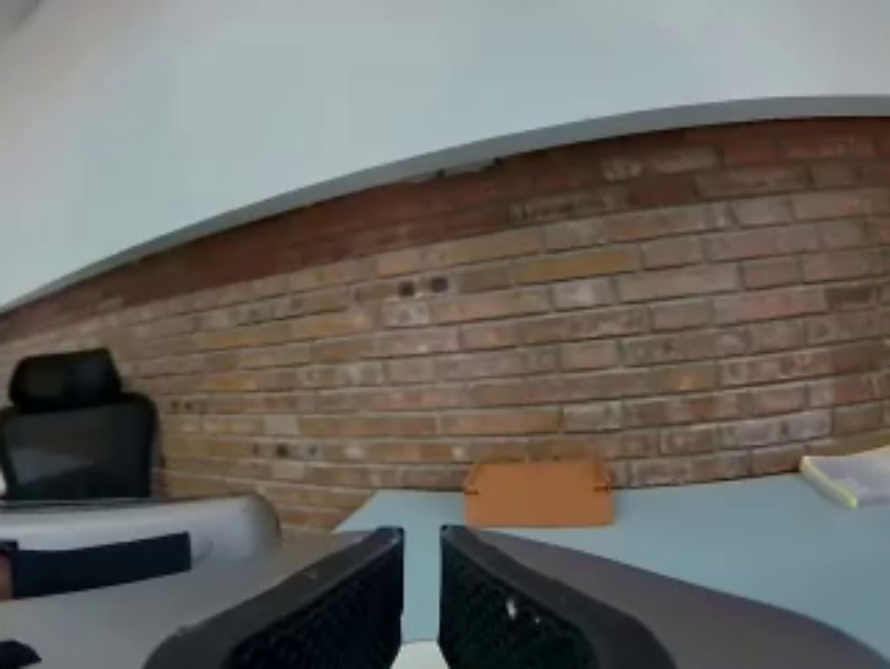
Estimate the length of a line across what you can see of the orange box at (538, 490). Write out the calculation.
Physical size ≈ 23.7 cm
Edges: (465, 490), (612, 490)
Size in the image = 612 - 465 = 147 px
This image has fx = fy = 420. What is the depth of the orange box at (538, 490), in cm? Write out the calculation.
Depth = focal length × physical size / size in the image = 420 × 23.7 / 147 = 67.7 cm
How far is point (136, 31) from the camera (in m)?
1.038
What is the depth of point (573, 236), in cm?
74.8
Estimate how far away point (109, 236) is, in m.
1.066
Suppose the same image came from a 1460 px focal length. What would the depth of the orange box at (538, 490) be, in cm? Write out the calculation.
Depth = focal length × physical size / size in the image = 1460 × 23.7 / 147 = 235.4 cm
